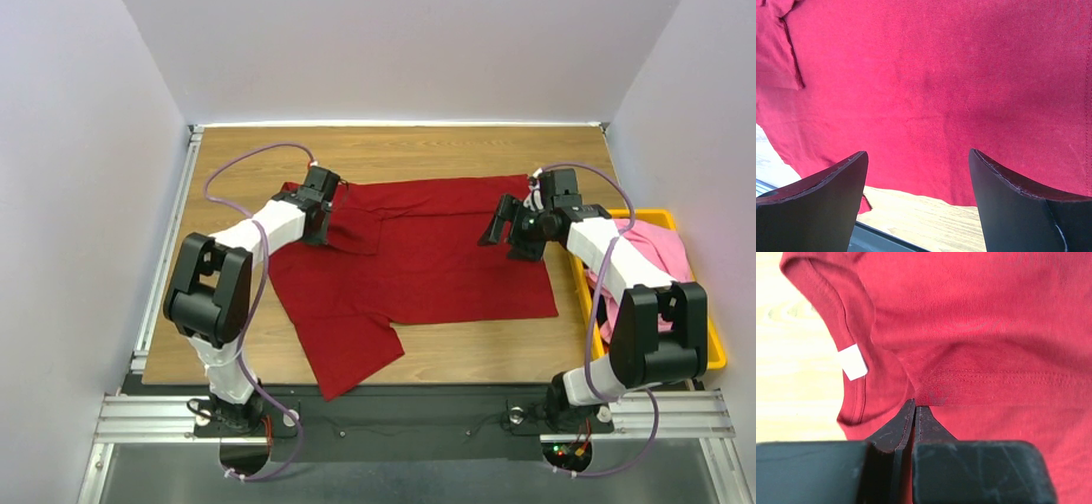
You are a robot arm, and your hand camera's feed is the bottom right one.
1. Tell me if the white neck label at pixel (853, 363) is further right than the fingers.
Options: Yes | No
No
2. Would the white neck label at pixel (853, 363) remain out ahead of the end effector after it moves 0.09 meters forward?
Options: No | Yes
No
